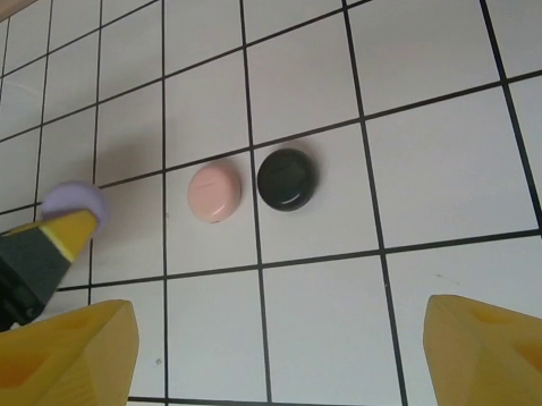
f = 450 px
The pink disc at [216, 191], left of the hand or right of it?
Hmm, left.

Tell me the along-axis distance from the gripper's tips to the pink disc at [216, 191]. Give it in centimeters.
About 25.3 cm, forward only.

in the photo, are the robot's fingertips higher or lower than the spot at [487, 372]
In the photo, the robot's fingertips appear higher than the spot at [487, 372].

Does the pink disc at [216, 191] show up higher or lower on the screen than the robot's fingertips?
In the frame, the pink disc at [216, 191] appears higher than the robot's fingertips.

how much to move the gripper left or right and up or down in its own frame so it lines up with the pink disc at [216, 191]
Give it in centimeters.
Shift 4.7 cm left and 12.1 cm down.

